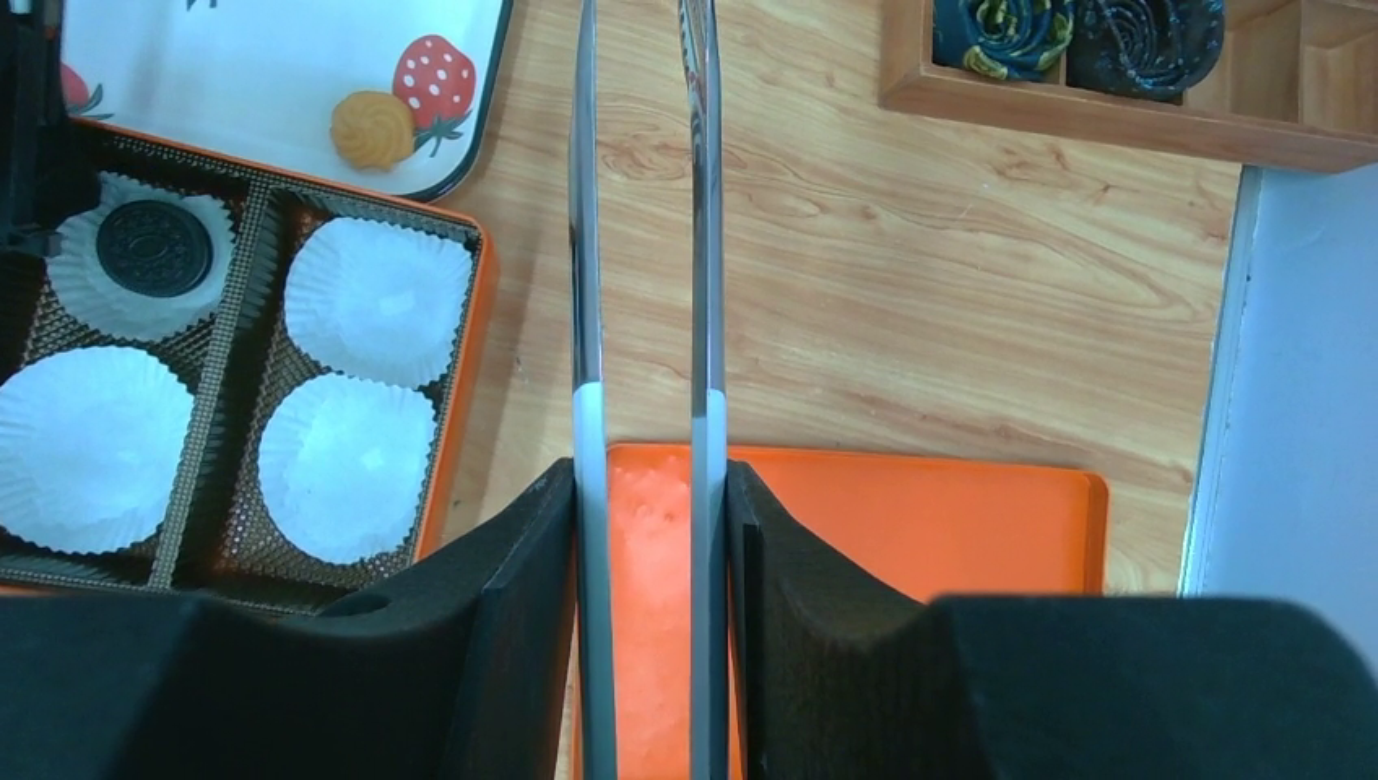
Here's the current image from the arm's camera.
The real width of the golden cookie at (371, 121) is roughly 41 millimetres.
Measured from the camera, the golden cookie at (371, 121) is 360 millimetres away.
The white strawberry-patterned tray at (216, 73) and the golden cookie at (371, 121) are 78 millimetres apart.
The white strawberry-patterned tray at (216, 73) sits 350 millimetres from the camera.
